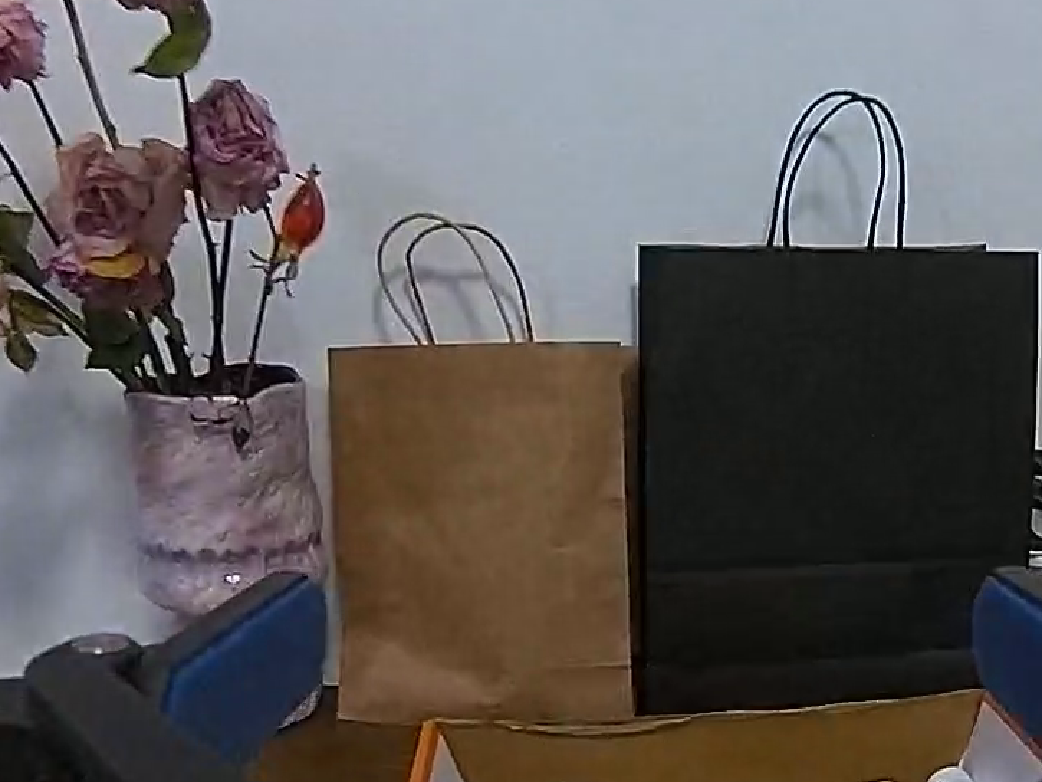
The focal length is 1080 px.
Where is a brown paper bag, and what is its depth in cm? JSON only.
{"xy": [479, 463], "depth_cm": 70.2}
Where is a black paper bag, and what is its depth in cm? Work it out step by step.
Pixel: (838, 404)
Edges: (640, 477), (1031, 480)
Apparent size = sqrt((1031 - 640)**2 + (480 - 477)**2) = 391 px
Actual size ~ 25.4 cm
Distance from the camera = focal length * actual size / apparent size = 1080 * 25.4 / 391 = 70.2 cm
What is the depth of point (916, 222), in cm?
76.6
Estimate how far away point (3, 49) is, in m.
0.476
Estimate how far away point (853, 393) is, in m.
0.661
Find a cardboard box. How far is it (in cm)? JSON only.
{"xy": [710, 775], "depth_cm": 58.0}
